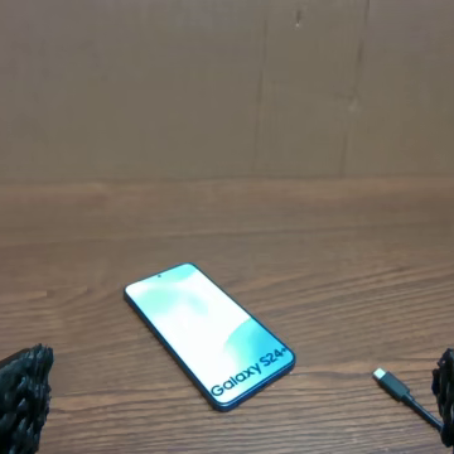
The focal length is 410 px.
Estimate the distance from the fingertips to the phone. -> 22.2 cm
